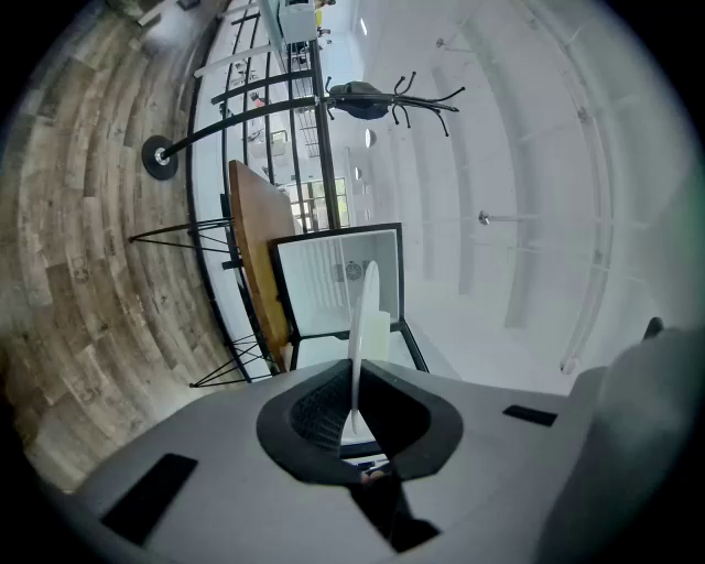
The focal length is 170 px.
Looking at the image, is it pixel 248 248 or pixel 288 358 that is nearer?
pixel 248 248

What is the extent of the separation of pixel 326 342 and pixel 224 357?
1.402 meters

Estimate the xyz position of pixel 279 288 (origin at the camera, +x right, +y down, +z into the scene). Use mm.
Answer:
(-378, 27, 813)

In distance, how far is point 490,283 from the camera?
2.890 m

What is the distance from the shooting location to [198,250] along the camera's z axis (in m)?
1.231

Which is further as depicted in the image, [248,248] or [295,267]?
[295,267]

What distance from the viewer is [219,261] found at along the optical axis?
4.815ft

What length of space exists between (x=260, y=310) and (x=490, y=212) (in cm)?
390.4

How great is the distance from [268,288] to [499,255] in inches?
150.18

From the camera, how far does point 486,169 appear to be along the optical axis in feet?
7.642

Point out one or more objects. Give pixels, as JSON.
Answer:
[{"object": "open fridge", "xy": [343, 275]}, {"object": "plate", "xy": [365, 307]}]

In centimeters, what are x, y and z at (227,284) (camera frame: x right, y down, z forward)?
(-136.8, 2.2, 157.0)

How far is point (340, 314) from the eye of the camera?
0.928 meters

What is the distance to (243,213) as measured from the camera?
0.545 metres

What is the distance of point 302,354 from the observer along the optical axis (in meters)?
0.795

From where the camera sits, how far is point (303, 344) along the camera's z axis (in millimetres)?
849

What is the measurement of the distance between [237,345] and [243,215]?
63.48 inches

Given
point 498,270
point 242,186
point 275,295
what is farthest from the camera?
point 498,270
